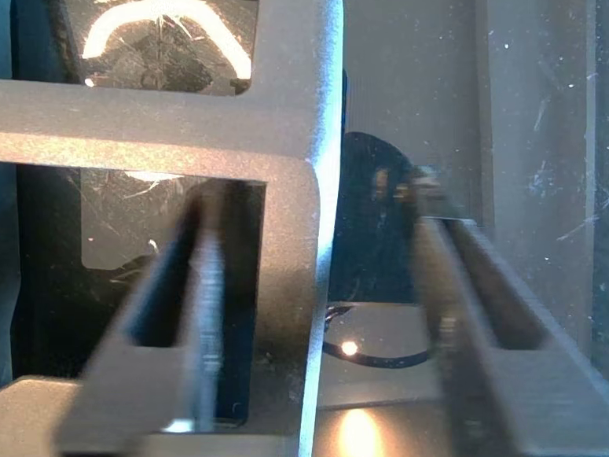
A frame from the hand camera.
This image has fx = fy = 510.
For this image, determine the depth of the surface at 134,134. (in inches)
about 3.5 inches
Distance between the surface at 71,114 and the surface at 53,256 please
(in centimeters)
about 4.8 centimeters
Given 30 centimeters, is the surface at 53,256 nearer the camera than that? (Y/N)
Y
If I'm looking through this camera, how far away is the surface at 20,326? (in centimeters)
about 12.3 centimeters
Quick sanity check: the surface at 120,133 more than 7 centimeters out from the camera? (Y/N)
Y
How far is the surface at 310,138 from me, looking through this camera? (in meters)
about 0.092 meters
